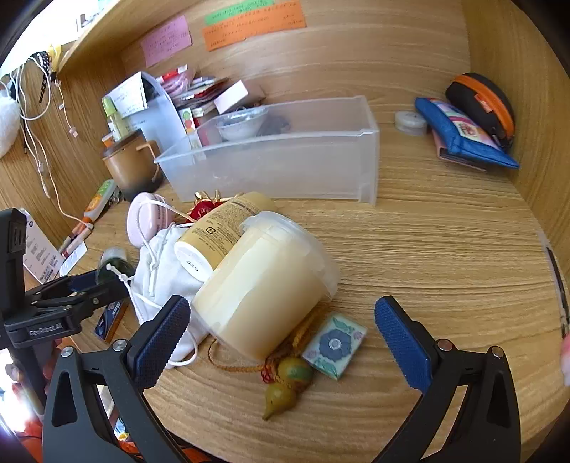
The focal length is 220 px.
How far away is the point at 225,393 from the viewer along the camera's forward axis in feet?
0.359

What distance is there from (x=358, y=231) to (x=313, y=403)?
14.0cm

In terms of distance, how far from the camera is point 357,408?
8.9 cm

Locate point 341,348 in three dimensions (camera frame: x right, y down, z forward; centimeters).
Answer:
(3.3, 6.1, 10.8)

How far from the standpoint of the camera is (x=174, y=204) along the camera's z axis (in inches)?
11.39

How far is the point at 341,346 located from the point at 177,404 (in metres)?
0.116

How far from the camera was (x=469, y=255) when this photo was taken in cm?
13.6

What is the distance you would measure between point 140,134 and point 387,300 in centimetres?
40.5

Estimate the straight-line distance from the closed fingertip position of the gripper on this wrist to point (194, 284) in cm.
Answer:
6.2

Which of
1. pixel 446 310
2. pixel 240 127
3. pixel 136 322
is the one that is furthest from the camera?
pixel 240 127

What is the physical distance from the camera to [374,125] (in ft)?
0.515

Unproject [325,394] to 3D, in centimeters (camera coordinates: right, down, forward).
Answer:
(2.5, 9.0, 10.1)

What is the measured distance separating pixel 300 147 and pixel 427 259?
14.3cm

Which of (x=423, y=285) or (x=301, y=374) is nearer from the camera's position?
(x=301, y=374)

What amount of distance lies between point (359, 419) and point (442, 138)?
1.031ft

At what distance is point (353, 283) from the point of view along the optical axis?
5.89 inches

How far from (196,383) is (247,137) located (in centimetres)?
36.2

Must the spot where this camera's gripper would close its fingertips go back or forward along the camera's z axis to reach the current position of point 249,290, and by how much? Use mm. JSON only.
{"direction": "back", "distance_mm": 30}

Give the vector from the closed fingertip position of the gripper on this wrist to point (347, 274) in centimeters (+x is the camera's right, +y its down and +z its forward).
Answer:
(4.8, -0.9, 2.7)

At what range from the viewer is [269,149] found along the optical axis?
0.623 feet

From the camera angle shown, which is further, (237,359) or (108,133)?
(108,133)

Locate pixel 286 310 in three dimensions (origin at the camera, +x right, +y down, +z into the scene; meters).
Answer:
(0.003, 0.036, 0.102)

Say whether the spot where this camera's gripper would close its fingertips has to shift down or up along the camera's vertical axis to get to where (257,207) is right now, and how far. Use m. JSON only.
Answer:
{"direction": "up", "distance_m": 0.060}

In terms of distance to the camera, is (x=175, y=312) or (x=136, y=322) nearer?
(x=175, y=312)

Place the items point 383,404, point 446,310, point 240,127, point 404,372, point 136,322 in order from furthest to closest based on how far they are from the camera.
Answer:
point 240,127 > point 136,322 > point 446,310 > point 383,404 > point 404,372

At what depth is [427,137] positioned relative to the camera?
294mm

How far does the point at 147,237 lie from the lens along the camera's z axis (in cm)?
19.4
